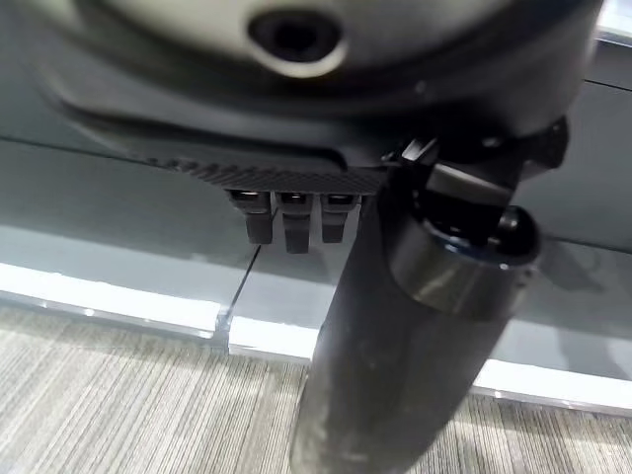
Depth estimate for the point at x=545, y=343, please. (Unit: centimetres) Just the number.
36.8
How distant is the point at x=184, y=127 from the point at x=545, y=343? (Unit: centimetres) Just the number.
45.1
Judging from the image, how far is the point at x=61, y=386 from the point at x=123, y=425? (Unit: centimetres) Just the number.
11.2
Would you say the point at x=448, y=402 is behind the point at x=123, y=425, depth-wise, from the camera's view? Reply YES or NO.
NO.
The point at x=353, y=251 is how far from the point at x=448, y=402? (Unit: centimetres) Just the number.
4.1
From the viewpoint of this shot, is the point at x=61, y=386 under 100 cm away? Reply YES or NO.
YES.
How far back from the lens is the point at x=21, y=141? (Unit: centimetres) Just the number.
49.5
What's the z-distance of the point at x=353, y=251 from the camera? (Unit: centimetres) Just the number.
7.2
